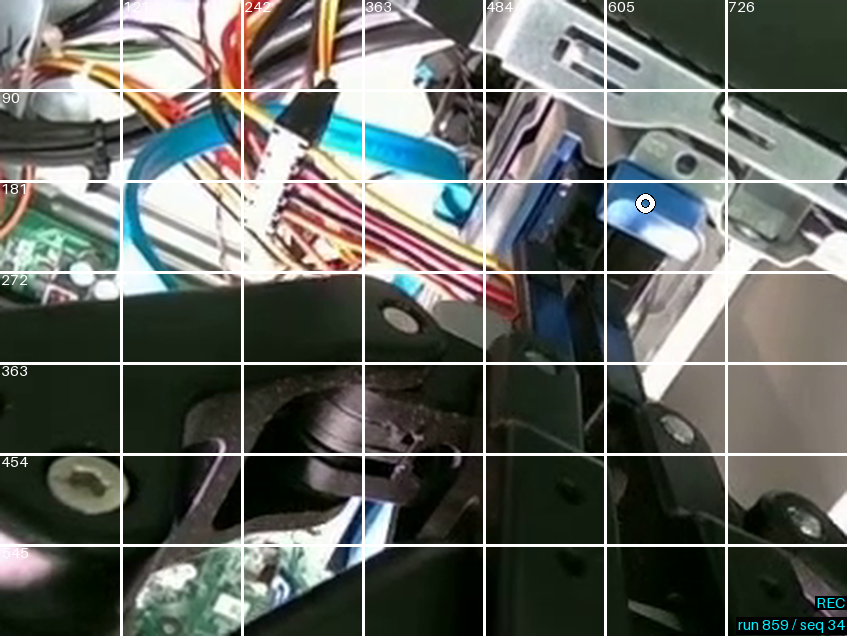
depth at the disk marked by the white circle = 145 mm.
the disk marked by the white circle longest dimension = 17 mm.
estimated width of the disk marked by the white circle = 10 mm.
